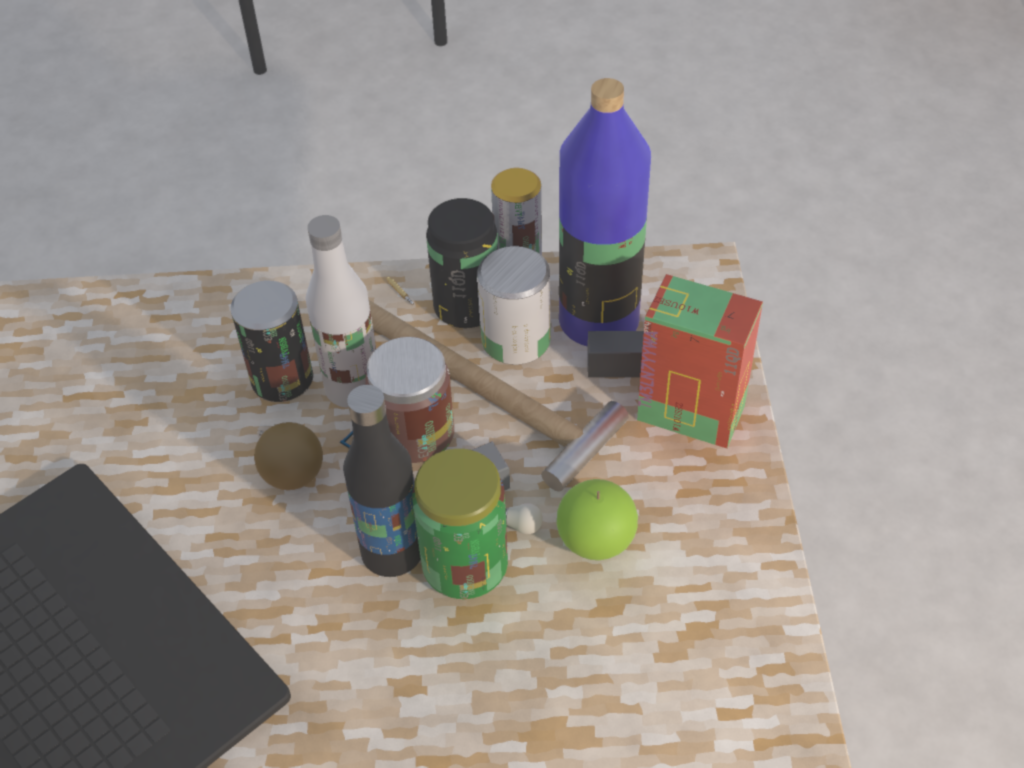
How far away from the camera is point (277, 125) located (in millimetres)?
2656

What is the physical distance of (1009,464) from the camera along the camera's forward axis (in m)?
2.094

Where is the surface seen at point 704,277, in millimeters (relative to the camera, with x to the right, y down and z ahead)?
(215, -119, 1497)

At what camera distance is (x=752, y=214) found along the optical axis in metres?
2.463

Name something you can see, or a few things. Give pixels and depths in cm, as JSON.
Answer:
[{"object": "bulb", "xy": [524, 518], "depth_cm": 126.7}, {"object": "hammer", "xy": [521, 405], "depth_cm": 135.7}]

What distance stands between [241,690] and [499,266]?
19.11 inches

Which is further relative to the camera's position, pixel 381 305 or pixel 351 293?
pixel 381 305

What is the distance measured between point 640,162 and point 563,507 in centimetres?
33.1

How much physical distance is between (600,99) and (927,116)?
161.1 centimetres

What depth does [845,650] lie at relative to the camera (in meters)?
1.898

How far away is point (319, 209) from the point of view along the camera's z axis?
2500 mm

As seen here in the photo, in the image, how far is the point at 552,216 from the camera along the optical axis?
2.473 m

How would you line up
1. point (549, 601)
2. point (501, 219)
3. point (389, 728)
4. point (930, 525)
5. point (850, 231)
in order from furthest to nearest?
point (850, 231) > point (930, 525) > point (501, 219) > point (549, 601) > point (389, 728)

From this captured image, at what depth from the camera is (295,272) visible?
151.7cm

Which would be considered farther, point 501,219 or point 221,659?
point 501,219

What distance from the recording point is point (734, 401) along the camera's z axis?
128.7cm

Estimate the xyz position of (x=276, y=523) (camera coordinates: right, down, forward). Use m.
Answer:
(-0.229, 0.135, 1.303)

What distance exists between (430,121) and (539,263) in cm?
136.2
